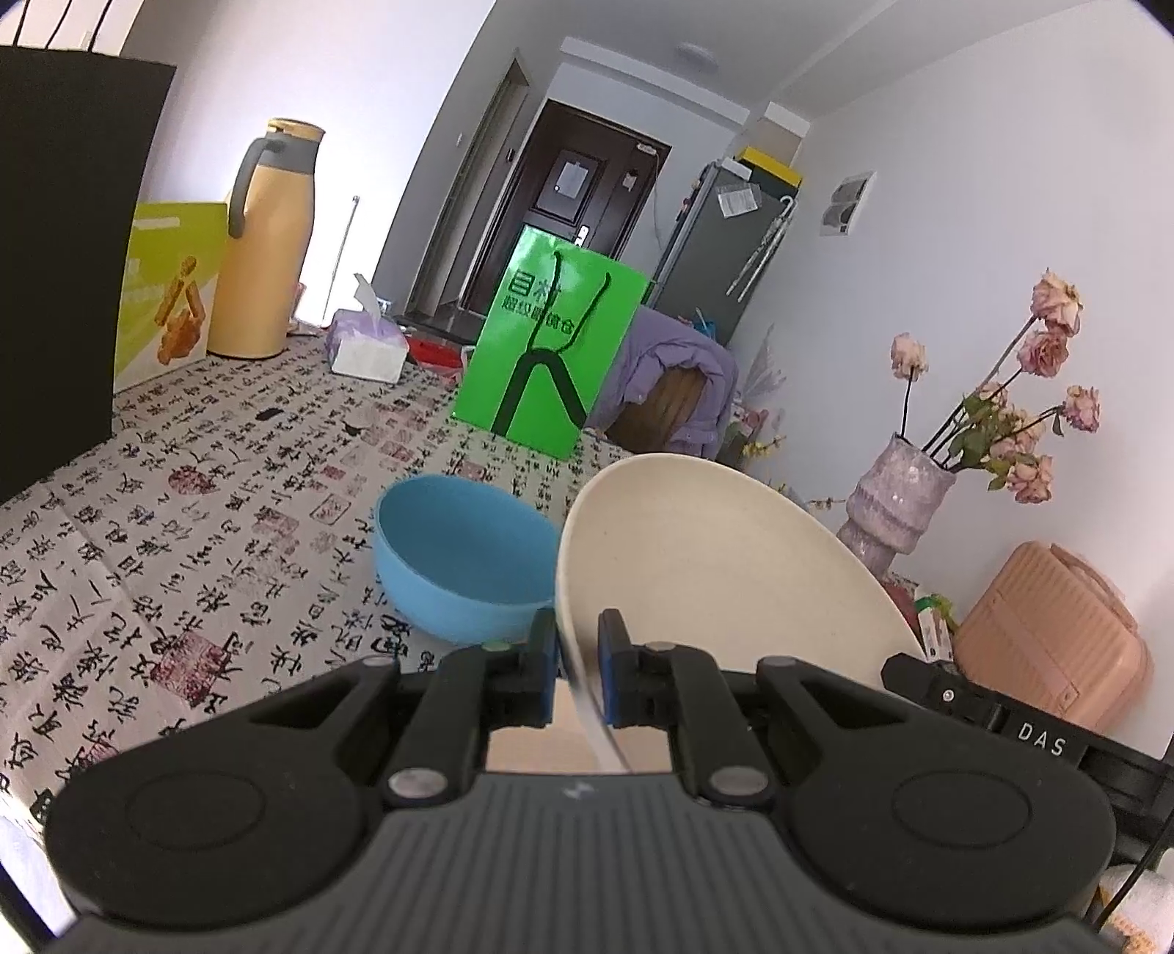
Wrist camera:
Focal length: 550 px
Should someone behind the camera, looking the same way, grab the pink vase with their left or right hand if they want to reach across their body?
=> Left.
Does dragging the pink vase rightward take it away from the middle of the image?
=> Yes.
